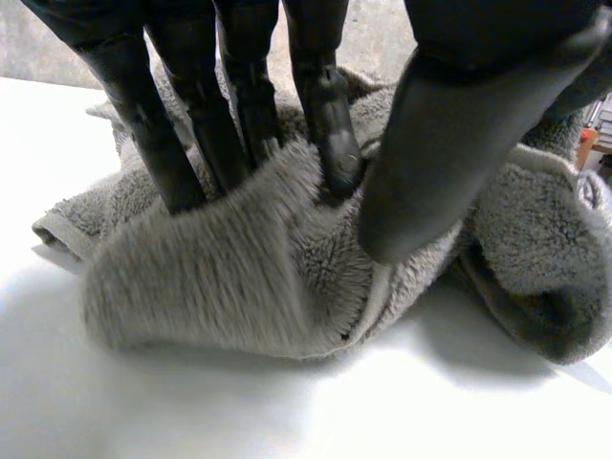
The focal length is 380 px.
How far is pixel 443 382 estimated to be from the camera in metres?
0.174

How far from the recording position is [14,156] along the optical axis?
290 mm

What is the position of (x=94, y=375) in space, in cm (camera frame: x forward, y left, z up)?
(14.6, 8.3, -5.6)

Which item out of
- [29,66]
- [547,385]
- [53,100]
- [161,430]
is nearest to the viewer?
[161,430]

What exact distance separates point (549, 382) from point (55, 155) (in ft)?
1.240

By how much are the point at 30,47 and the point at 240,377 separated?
2.121 ft

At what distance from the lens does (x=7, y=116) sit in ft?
1.207

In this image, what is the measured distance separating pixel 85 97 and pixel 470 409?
0.637 metres

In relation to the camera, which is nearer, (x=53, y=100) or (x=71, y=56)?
(x=53, y=100)

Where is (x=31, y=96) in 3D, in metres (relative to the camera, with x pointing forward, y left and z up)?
(0.467, 0.346, 0.172)

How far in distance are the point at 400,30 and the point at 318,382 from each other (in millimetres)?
1043

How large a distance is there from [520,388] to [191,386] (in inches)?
6.01

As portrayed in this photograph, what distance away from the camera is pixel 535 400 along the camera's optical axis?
0.174 meters

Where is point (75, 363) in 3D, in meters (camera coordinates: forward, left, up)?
(0.149, 0.093, -0.052)

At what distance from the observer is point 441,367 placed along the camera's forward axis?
0.182m

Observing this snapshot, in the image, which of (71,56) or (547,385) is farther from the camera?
(71,56)

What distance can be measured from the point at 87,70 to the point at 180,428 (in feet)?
2.174

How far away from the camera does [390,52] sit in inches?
39.77

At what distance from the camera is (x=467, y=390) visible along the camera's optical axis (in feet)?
0.565

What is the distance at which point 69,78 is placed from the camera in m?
0.599

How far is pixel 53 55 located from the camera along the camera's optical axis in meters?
0.575

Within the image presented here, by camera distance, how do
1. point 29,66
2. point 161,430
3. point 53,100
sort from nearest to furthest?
point 161,430 → point 53,100 → point 29,66
